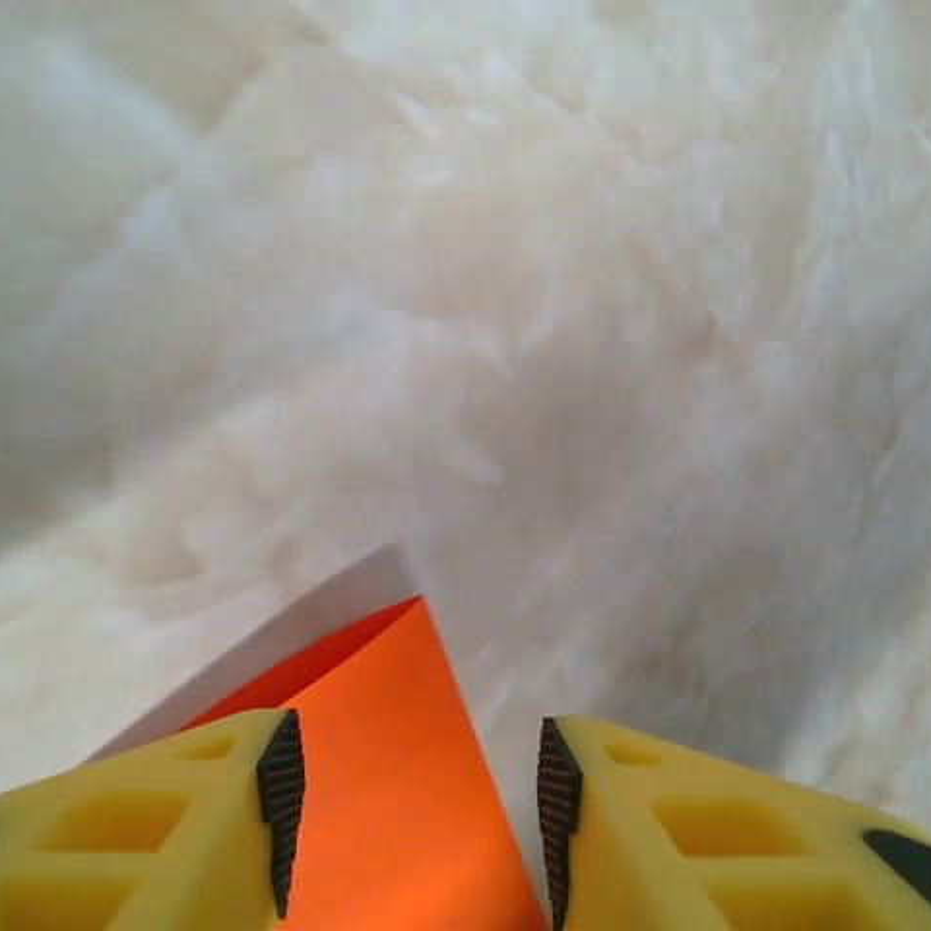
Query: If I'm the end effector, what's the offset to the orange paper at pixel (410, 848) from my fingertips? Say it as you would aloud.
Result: two millimetres left, then seventy millimetres down, then forty millimetres forward
